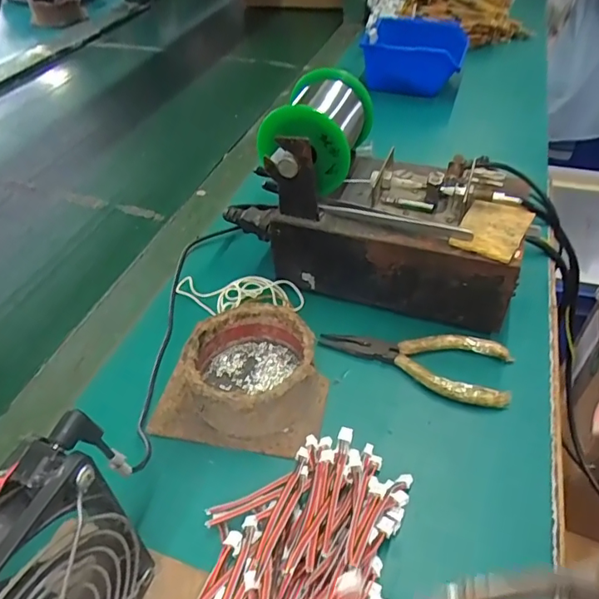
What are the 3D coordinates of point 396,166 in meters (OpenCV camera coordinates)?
(0.079, -0.108, 0.414)

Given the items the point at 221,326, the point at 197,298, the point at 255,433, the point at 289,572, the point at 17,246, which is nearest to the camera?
the point at 289,572

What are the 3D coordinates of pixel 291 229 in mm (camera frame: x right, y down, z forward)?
(-6, -52, 378)

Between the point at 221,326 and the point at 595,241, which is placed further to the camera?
the point at 595,241

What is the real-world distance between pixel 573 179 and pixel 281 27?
2.451 feet

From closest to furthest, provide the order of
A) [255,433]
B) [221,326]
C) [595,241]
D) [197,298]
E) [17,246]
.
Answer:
[255,433], [221,326], [197,298], [17,246], [595,241]

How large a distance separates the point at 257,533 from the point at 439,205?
25.6 cm

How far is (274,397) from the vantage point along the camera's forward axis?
299 mm

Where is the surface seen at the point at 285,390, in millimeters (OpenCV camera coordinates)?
(-8, 54, 300)

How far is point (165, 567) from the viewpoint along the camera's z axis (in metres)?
0.270

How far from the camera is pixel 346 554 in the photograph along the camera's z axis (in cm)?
25.2

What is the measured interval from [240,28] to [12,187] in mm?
724

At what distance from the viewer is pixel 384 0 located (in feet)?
2.835

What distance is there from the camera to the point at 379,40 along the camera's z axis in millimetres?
707

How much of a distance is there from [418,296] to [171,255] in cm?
22.1

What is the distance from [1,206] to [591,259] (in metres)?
1.094

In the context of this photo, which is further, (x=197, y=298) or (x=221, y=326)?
(x=197, y=298)

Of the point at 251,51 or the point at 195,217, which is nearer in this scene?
the point at 195,217

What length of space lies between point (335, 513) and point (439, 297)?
0.173 metres

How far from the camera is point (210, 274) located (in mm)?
456

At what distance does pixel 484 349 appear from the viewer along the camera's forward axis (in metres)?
0.364

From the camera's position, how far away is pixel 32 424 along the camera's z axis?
33.7 centimetres

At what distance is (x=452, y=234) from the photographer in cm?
34.6
